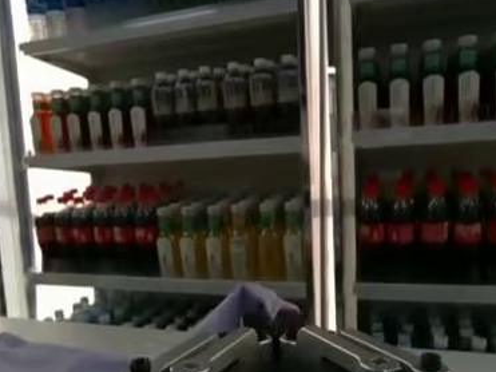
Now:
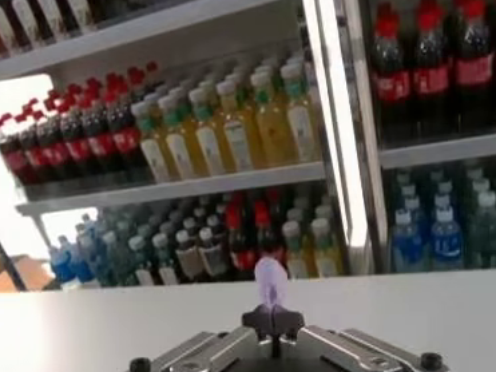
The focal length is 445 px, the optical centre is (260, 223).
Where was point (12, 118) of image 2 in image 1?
[54, 199]
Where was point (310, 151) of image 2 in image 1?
[297, 273]
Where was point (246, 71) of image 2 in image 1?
[257, 200]
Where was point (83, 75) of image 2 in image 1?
[120, 180]
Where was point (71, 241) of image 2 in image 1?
[65, 318]
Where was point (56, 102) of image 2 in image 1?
[94, 194]
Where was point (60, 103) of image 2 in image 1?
[97, 196]
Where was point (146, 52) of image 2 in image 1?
[179, 172]
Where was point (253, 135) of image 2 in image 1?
[252, 252]
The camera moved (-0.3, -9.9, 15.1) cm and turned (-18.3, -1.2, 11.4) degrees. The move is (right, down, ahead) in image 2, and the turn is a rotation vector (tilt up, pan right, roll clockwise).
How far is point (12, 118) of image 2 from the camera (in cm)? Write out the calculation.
In image 1: (54, 199)
Lens distortion: small
With the camera's turn undone = (54, 199) rotated by (18.3, 1.2, -11.4) degrees = (39, 95)
Shift in x = 39 - 12 = 27 px
Pixels from centre = 39 - 260 = -221 px
Depth = (focal length * move right - pixels from centre * move ahead) / shift = (445 * (-0.3) - (-221) * 15.1) / 27 = (-133.5 - (-3337.1)) / 27 = 3203.6 / 27 = 118.7 cm
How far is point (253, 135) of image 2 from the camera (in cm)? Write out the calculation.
In image 1: (252, 252)
Lens distortion: small
With the camera's turn undone = (252, 252) rotated by (18.3, 1.2, -11.4) degrees = (253, 108)
Shift in y = 108 - 135 = -27 px
Pixels from centre = 108 - 223 = -115 px
Depth = (focal length * move down - pixels from centre * move ahead) / shift = (445 * (-9.9) - (-115) * 15.1) / (-27) = (-4405.5 - (-1736.5)) / (-27) = -2669 / (-27) = 98.9 cm
